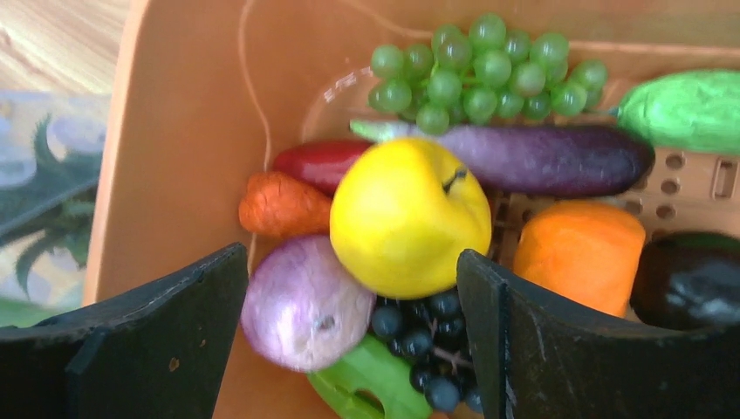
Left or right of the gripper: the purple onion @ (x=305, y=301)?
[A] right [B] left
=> [B] left
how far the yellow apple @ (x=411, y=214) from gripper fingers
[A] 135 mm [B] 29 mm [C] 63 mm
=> [B] 29 mm
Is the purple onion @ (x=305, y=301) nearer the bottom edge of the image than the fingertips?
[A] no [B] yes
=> [B] yes
